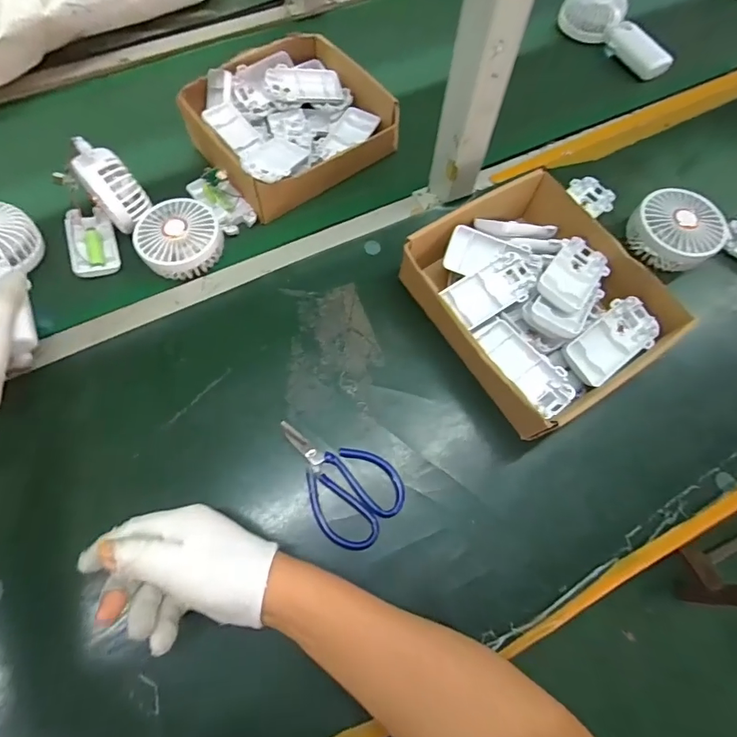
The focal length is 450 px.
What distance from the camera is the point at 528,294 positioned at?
43.3 cm

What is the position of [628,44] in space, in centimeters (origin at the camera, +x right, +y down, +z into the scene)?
(35.8, -44.7, 60.3)

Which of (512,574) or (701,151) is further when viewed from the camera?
(701,151)

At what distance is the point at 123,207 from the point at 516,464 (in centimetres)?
46.9

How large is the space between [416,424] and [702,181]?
0.451 m

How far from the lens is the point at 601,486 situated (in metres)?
0.425

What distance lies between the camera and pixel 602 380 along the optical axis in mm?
412

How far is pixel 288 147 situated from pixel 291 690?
0.531 meters

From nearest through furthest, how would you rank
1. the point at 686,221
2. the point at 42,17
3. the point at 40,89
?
the point at 686,221 → the point at 42,17 → the point at 40,89

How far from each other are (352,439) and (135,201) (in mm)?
345

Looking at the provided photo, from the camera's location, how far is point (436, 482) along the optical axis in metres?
0.421

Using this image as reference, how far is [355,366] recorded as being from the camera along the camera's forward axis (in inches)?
17.60

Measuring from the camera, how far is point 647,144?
555 millimetres

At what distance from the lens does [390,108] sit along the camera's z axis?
0.510m

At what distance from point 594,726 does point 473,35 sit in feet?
4.249

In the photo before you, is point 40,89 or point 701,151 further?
point 40,89

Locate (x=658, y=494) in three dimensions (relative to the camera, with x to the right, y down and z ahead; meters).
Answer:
(0.262, 0.113, 0.427)

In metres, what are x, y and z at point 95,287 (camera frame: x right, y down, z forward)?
(-0.304, -0.091, 0.488)

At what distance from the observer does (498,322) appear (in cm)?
42.9

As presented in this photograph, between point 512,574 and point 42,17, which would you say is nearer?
point 512,574

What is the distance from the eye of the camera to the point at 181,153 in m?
0.592

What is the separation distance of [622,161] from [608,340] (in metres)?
0.266

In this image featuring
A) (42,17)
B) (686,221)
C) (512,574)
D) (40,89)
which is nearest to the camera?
(512,574)
